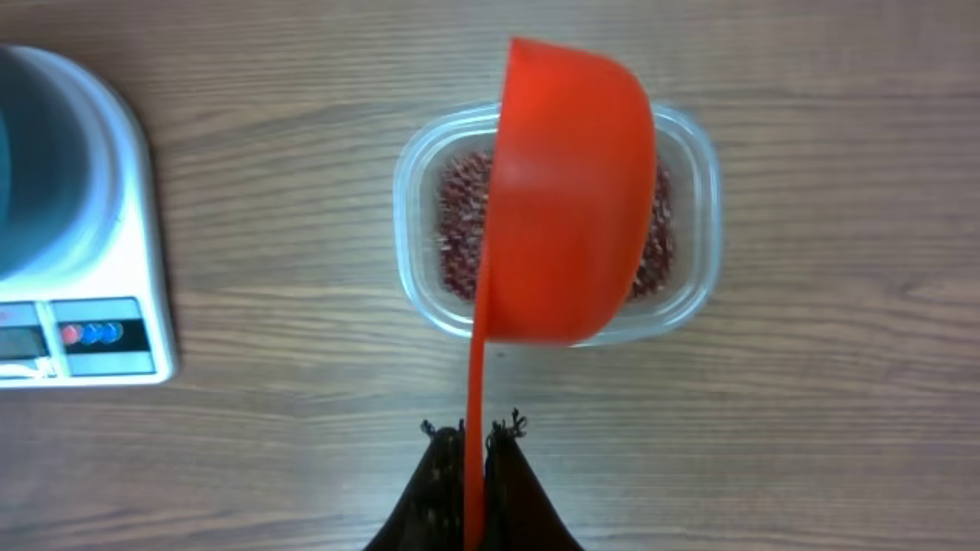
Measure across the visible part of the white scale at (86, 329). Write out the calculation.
Actual size ≈ 20.6 cm
Opposite edges: (88, 72), (88, 384)
Size in the image = 384 - 72 = 312 px
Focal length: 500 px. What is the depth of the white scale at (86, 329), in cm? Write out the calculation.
Depth = focal length × actual size / size in the image = 500 × 20.6 / 312 = 33.0 cm
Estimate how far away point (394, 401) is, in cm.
33.7
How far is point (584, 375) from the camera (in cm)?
32.4
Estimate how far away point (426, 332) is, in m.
0.330
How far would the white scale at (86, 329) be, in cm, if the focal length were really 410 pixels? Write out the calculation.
Depth = focal length × actual size / size in the image = 410 × 20.6 / 312 = 27.1 cm
